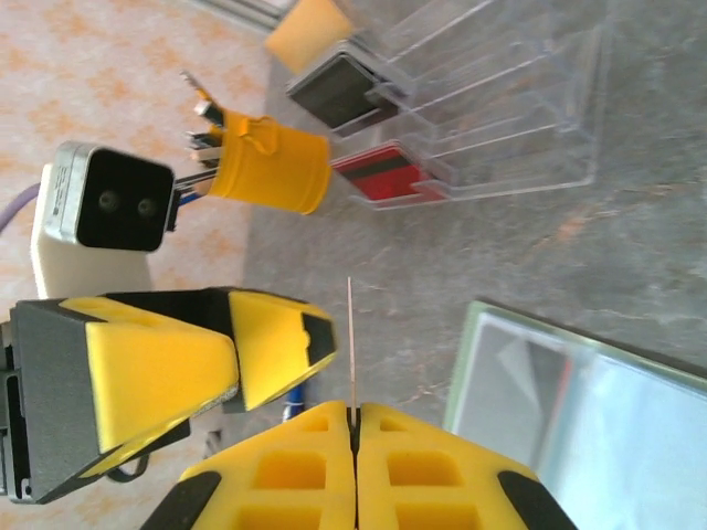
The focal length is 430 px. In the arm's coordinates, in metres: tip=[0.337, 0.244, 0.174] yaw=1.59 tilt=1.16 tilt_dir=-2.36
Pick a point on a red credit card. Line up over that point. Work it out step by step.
Red credit card: at (381, 175)
Going straight down, the gripper lands at: (681, 403)
Gap right in the picture ≈ -0.154 m
Gap up in the picture ≈ 0.156 m
Picture right, in the arm's axes = (cos(yaw), sin(yaw)) = (cos(1.59), sin(1.59)) = (-0.019, 1.000)
Picture up, in the arm's axes = (-sin(yaw), cos(yaw)) = (-1.000, -0.019)
Move = gap right · picture right + gap up · picture up = -0.154 · (-0.019, 1.000) + 0.156 · (-1.000, -0.019) = (-0.153, -0.157) m
Target = tip + move = (0.337, 0.244) + (-0.153, -0.157) = (0.184, 0.087) m
Distance to move = √((-0.153)² + (-0.157)²) = 0.219 m
Lined up before the move (within 0.02 m)? 0.219 ≥ 0.02, so no
